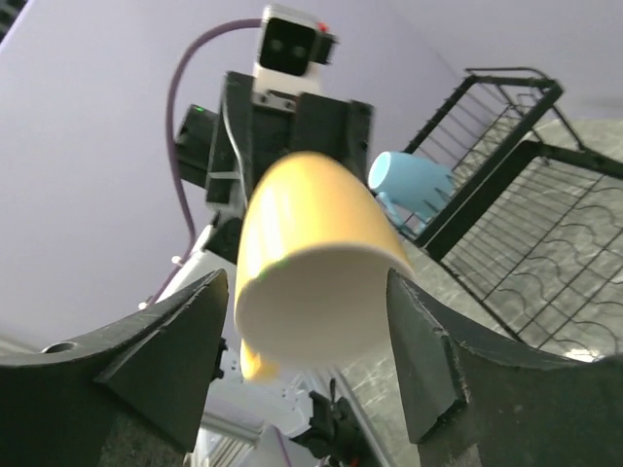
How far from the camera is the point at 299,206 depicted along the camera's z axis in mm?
169

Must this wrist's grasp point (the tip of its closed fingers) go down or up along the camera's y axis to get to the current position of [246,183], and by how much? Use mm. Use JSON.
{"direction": "up", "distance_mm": 46}

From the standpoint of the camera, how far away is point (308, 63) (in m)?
0.306

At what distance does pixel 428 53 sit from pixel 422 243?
56.6cm

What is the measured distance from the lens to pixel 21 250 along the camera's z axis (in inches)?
28.63

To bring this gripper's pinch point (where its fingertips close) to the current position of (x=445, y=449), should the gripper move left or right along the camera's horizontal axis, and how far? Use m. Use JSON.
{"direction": "right", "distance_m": 0.032}

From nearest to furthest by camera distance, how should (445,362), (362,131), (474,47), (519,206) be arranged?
(445,362) → (362,131) → (519,206) → (474,47)

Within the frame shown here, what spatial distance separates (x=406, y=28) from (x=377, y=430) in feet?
2.725

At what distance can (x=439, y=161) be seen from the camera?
93.9 cm

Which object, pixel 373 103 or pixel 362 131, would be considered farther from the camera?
pixel 373 103

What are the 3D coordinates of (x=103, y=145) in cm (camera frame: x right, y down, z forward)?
(-40.9, -16.4, 72.2)

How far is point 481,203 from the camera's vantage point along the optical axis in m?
0.748

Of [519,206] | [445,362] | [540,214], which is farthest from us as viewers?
[519,206]

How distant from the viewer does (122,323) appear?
9.2 centimetres

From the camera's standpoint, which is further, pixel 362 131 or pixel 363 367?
pixel 363 367

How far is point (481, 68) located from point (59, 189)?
88.5 cm

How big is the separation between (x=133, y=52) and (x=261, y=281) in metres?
0.721

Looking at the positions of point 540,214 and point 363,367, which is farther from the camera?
point 363,367

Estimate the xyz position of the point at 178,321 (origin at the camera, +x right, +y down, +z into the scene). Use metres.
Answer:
(-0.036, 0.023, 0.098)

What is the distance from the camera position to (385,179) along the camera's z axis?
0.540 m

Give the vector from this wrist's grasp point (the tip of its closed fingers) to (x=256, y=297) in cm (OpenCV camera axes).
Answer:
(-2.0, 0.9, 0.8)

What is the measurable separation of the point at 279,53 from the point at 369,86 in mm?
594

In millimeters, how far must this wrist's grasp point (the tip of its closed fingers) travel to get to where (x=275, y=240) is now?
20

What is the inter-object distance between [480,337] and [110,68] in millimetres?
807

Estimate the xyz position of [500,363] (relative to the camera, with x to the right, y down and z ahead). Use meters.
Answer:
(0.029, 0.021, 0.060)

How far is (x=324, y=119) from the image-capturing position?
1.001 ft

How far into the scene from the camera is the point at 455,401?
0.071m
